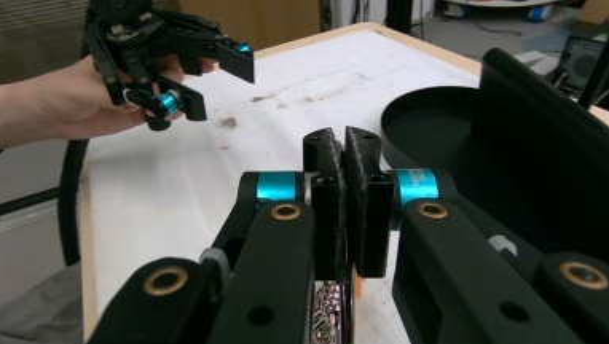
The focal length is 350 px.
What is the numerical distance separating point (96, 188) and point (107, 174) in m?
0.024

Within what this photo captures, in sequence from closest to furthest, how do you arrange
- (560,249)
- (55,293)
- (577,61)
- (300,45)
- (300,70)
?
(560,249)
(55,293)
(300,70)
(300,45)
(577,61)

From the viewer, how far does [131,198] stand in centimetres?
35.1

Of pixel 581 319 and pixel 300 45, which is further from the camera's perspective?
pixel 300 45

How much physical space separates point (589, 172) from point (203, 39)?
299 mm

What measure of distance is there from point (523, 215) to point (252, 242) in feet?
0.964

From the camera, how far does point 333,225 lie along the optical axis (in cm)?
8.6

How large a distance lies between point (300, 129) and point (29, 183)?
5.134 feet

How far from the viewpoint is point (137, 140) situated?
1.429 ft

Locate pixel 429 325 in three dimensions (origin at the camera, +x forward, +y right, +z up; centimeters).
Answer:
(6.9, 2.5, -3.1)

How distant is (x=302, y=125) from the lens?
42.7 cm

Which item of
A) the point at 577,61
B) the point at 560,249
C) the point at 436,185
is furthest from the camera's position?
the point at 577,61

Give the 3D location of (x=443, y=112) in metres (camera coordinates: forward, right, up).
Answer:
(0.413, 0.167, 0.072)

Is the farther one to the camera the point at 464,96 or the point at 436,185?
the point at 464,96

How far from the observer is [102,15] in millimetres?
274

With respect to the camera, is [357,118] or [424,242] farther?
[357,118]

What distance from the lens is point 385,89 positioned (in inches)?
18.77

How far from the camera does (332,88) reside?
495mm

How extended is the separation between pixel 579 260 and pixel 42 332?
1.398 ft

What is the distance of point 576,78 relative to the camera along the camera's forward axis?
4.415ft

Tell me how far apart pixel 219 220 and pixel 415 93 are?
0.857 feet

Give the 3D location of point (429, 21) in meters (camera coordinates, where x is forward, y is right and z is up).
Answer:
(2.688, 0.977, 1.176)

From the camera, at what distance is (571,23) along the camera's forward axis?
2.384m
